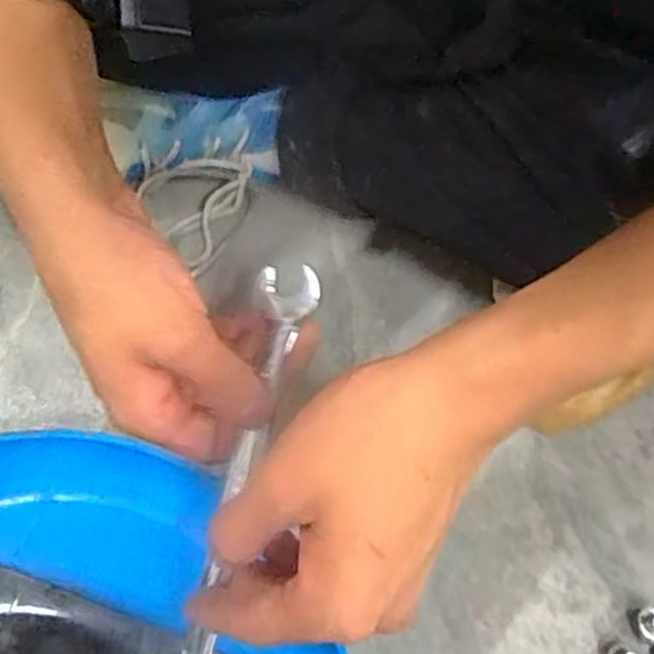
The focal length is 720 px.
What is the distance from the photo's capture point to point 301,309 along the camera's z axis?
311 mm

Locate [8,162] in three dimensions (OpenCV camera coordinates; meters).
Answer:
(-0.114, -0.060, 0.257)

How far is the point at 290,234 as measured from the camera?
16.95 inches

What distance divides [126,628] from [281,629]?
114mm

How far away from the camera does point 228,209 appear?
43.3cm

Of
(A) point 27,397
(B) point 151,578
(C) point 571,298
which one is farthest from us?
(A) point 27,397

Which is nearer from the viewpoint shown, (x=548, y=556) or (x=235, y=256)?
(x=548, y=556)

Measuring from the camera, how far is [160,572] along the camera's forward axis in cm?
35.1

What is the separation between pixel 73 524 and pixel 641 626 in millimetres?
272

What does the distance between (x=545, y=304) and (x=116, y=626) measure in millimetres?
237

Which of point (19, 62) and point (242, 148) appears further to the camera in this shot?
point (242, 148)

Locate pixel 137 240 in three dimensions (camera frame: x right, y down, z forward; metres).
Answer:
(-0.068, -0.032, 0.260)

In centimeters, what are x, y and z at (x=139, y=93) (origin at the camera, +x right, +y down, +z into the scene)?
(-10.1, -12.6, 37.6)

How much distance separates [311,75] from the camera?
367 millimetres

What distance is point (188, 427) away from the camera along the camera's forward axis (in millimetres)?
293

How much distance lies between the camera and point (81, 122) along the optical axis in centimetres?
26.4

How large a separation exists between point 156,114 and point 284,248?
0.106 metres

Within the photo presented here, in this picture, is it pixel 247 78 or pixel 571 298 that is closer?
pixel 571 298

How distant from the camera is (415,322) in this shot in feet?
1.358

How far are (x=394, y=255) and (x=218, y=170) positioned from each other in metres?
0.116

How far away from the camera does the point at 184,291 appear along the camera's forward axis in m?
0.267

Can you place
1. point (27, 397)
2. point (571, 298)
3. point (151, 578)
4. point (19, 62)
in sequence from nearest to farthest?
point (571, 298), point (19, 62), point (151, 578), point (27, 397)

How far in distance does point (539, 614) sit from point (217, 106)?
0.998ft
